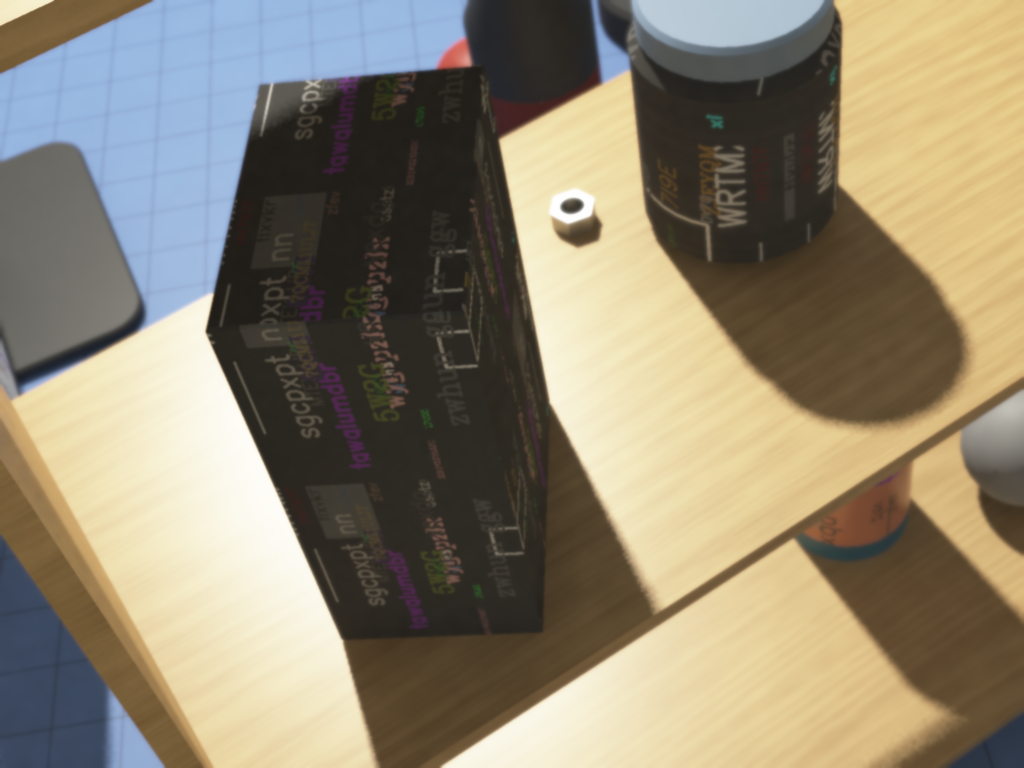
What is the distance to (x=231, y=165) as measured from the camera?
1132 mm

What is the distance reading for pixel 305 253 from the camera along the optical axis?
403 millimetres

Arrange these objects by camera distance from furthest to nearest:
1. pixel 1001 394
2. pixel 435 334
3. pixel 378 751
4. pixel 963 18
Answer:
pixel 963 18 > pixel 1001 394 > pixel 378 751 > pixel 435 334

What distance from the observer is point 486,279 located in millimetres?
422

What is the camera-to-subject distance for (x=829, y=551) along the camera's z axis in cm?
83.5

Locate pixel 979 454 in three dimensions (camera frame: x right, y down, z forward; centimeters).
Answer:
(24.6, 3.7, 81.5)

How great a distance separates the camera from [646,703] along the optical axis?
0.801 meters

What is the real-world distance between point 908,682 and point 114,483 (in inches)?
16.84

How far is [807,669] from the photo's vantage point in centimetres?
80.1

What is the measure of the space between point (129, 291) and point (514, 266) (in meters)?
0.623

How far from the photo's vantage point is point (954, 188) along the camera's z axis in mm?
601

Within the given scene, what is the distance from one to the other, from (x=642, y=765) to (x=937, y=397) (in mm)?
317

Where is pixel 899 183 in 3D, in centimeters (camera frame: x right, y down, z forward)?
(15.2, -7.8, 60.7)

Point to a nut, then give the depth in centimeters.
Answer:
[569,206], 61.9 centimeters

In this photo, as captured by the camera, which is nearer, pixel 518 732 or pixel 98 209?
pixel 518 732

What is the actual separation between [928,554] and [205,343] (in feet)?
1.401

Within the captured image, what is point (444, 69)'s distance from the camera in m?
0.444

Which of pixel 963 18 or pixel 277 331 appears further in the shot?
pixel 963 18
